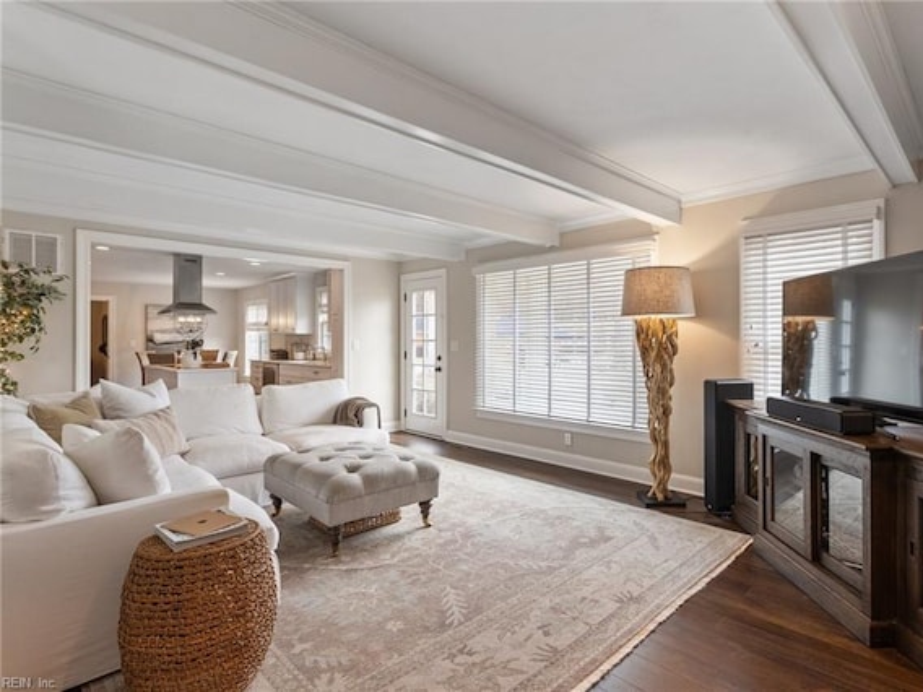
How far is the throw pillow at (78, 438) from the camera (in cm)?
226.6
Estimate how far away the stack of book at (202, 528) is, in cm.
175.3
